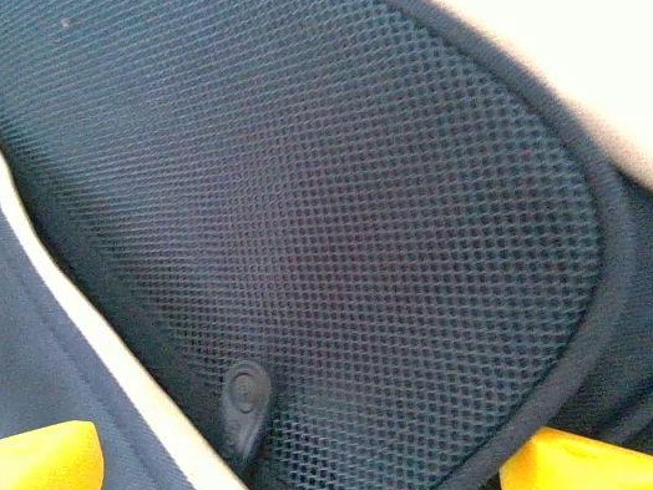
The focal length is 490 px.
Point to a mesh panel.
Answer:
(310, 206)

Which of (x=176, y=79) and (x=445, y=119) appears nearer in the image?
(x=445, y=119)

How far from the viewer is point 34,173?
0.508 feet

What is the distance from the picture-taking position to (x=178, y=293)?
0.125 metres

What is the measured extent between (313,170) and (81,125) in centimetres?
8.2

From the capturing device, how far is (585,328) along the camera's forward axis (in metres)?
0.084

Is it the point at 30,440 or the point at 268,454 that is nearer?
the point at 30,440

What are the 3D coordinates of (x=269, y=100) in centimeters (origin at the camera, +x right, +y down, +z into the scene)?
(-1.3, -3.3, 11.3)

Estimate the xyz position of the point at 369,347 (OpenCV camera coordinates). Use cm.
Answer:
(0.9, 2.1, 10.0)

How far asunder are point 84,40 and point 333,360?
116mm

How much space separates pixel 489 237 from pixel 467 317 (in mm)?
15

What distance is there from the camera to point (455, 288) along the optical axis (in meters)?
0.093

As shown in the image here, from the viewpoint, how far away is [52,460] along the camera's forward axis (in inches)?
2.92

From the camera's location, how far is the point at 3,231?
14.8 centimetres

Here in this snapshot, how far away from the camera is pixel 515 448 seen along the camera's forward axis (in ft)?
0.288

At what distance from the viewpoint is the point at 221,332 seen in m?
0.117

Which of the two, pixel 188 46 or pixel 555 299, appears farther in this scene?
pixel 188 46
